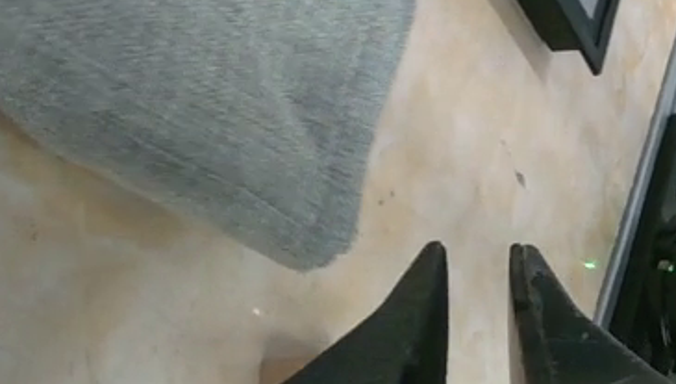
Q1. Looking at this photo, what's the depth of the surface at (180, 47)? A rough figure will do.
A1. 14 cm

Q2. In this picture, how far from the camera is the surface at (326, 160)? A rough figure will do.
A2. 17 cm

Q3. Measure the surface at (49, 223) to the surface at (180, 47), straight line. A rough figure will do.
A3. 4 cm

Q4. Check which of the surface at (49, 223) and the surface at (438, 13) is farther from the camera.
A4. the surface at (438, 13)

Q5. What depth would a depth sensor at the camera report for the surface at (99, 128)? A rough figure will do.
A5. 14 cm

